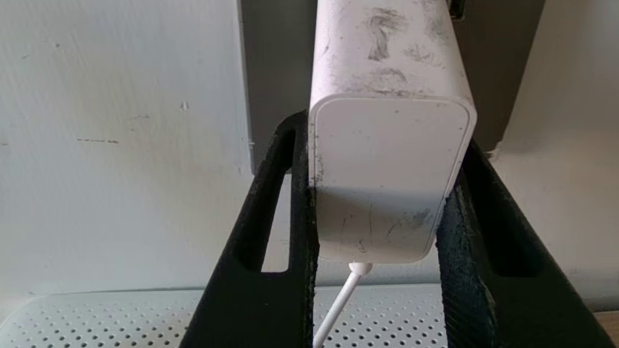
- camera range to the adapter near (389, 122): 9 cm
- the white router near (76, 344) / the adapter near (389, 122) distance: 17 cm
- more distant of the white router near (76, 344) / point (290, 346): the white router near (76, 344)
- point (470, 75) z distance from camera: 15 cm
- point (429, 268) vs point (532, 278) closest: point (532, 278)
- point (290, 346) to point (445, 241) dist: 5 cm
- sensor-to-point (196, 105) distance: 16 cm
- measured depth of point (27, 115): 16 cm
